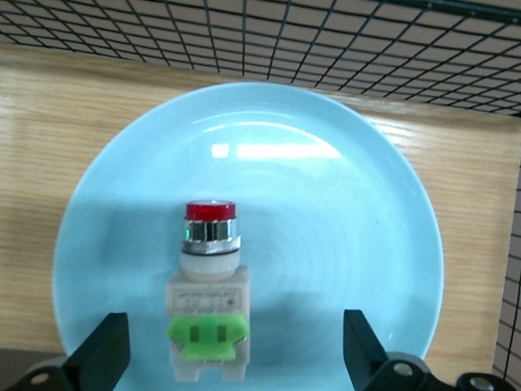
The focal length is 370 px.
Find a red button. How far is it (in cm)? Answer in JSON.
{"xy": [208, 291], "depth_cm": 16.1}
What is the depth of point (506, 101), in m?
0.189
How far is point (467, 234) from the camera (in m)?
0.207
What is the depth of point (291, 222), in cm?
19.1
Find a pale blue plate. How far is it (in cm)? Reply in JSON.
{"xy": [353, 226], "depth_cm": 19.3}
